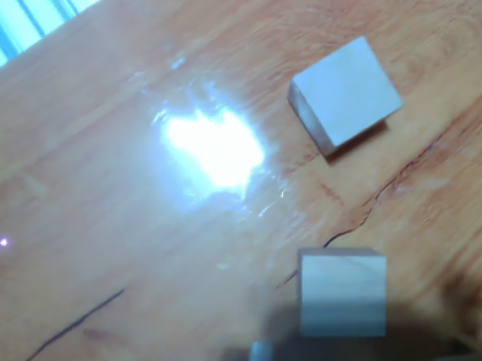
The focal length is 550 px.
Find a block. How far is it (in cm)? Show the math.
Position in the image: (342, 95)
Edges: (301, 122), (383, 71)
Apparent size = sqrt((383 - 301)^2 + (122 - 71)^2) = 97 px
Physical size: about 6.1 cm
Distance from the camera = focal length * physical size / apparent size = 550 * 6.1 / 97 = 34.6 cm
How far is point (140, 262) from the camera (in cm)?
36.9
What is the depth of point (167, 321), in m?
0.369
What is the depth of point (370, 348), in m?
0.375
